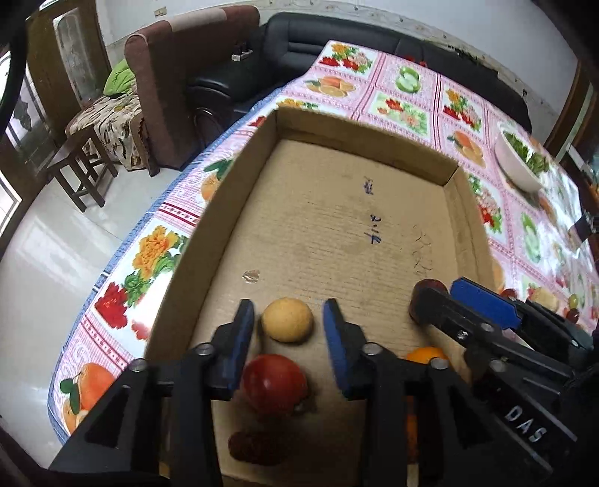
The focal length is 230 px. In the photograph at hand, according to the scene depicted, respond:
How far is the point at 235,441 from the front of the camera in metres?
0.086

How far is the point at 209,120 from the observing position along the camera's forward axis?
3.499ft

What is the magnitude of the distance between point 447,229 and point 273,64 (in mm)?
1408

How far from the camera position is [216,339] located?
0.088 metres

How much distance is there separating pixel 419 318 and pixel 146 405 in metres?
0.133

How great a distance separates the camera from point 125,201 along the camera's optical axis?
1.195 meters

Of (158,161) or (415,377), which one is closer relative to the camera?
(415,377)

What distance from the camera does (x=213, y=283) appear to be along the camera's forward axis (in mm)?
146

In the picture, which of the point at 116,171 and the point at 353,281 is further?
the point at 116,171

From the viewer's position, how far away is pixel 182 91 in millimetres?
927

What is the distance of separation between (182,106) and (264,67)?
51.6 centimetres

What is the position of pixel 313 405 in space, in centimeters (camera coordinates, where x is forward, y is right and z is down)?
(11.0, 1.5, 9.3)

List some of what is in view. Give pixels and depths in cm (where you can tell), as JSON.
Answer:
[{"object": "shallow cardboard box", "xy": [337, 225], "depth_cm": 17.2}, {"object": "small dark red fruit", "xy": [255, 448]}, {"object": "round yellowish fruit", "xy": [286, 319], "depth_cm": 11.6}, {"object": "black sofa", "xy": [300, 49], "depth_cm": 100.2}, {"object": "red apple", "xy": [275, 386], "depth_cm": 9.2}, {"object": "orange", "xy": [427, 354], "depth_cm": 10.3}]

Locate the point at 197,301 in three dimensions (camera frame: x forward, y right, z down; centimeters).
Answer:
(13.2, -5.6, 3.4)

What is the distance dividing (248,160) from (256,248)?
7.1 centimetres

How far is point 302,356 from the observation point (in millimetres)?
125

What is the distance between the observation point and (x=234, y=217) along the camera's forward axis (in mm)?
166

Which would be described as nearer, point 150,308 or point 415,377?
point 415,377
